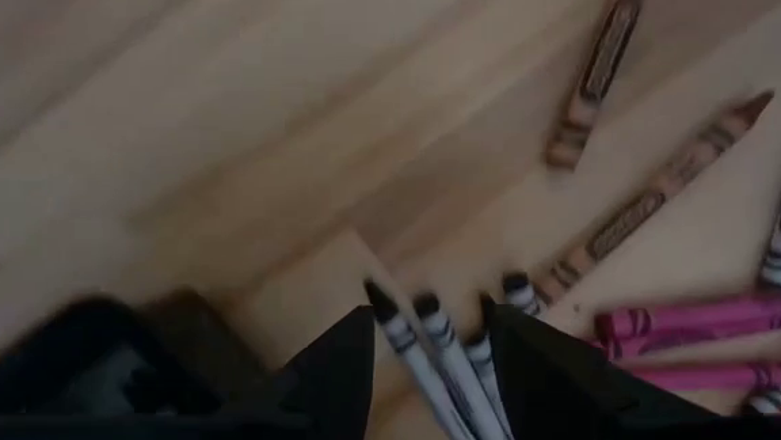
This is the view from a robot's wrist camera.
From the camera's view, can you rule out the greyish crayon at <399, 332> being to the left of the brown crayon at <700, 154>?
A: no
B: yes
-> A: no
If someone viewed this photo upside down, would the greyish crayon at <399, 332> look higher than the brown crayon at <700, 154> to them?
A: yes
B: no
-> A: yes
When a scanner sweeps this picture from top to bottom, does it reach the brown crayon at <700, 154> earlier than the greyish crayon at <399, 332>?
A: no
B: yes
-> B: yes
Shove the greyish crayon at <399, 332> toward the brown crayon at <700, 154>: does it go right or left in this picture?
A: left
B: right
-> B: right
